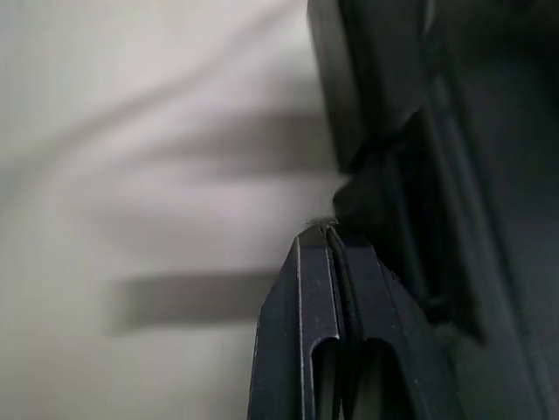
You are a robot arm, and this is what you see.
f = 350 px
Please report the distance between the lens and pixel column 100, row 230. About 10 cm.
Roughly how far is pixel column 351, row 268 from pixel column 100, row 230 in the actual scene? About 7 cm, straight-line.
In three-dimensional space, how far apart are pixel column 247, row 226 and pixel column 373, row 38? I get 6 cm.
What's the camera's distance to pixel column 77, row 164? Close to 10 cm.
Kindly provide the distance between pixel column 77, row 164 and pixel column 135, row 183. Roughly 2 cm in a straight line.
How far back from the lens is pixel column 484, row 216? About 7 cm from the camera.
